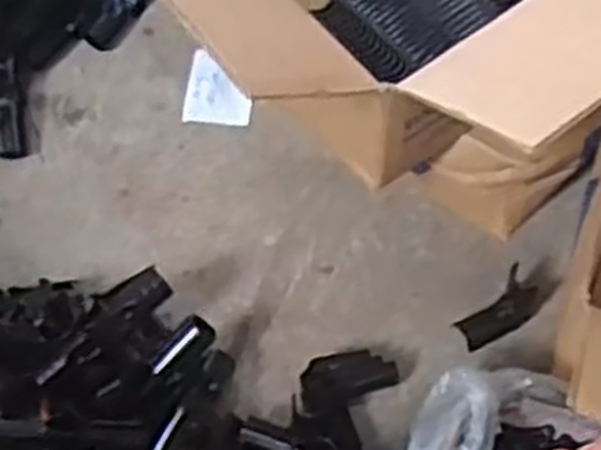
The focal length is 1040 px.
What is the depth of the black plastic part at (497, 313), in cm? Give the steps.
Edges: (534, 279), (466, 347)
Physical span ≈ 8.5 cm
Apparent span = sqrt((534 - 466)^2 + (347 - 279)^2) = 96 px
Distance = focal length * physical span / apparent span = 1040 * 8.5 / 96 = 92.1 cm
